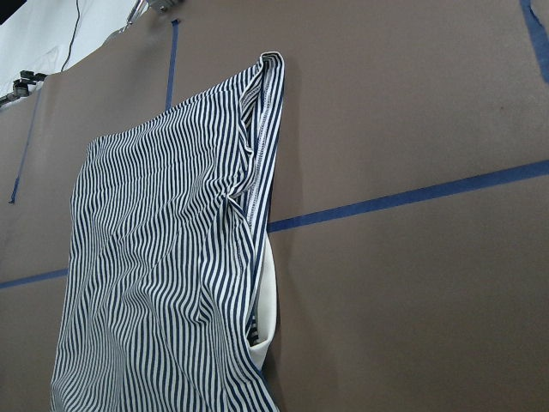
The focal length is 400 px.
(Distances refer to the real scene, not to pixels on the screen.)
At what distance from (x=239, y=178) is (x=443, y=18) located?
8.90 inches

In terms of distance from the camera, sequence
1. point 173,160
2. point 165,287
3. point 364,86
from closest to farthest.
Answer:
1. point 364,86
2. point 165,287
3. point 173,160

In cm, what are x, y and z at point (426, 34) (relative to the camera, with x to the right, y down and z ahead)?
(12.9, -14.5, 33.9)

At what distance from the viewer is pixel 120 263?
473 millimetres

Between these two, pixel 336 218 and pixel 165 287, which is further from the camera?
pixel 165 287

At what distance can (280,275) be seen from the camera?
1.141 ft

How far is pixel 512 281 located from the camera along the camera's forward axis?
0.25 m

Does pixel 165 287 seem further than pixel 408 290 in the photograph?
Yes

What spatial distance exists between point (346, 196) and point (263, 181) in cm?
8.6

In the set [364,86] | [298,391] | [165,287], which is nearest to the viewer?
[298,391]

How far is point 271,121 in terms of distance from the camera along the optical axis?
40.3 cm

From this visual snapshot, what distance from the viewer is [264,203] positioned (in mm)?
369

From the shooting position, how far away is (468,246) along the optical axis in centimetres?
27.0

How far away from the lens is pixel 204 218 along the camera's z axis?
1.299 feet

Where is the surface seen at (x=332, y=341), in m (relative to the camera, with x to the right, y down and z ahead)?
(0.043, 0.104, 0.303)

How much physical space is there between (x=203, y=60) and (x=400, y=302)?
387 millimetres

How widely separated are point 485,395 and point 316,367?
0.12m

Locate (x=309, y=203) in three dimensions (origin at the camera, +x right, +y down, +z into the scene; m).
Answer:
(0.030, -0.001, 0.353)

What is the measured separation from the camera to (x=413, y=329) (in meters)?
0.27

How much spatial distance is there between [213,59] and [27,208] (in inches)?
16.51

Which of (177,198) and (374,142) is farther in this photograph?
(177,198)

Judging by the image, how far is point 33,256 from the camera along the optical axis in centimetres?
60.3

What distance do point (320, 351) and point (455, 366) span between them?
97 mm
